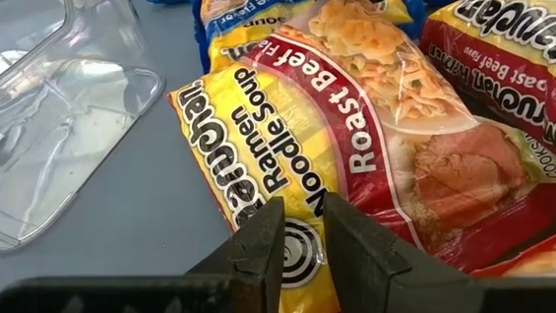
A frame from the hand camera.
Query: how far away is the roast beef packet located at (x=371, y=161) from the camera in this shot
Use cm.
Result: The roast beef packet located at (x=371, y=161) sits about 11 cm away.
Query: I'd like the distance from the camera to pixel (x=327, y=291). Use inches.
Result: 4 in, roughly.
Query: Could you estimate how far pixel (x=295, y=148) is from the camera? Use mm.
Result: It's about 109 mm away.
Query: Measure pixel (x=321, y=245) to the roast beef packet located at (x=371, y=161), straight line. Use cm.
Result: About 3 cm, straight-line.
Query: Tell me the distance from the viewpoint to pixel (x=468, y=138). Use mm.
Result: Pixel (x=468, y=138) sits about 107 mm away.
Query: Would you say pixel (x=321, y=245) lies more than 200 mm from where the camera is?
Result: no
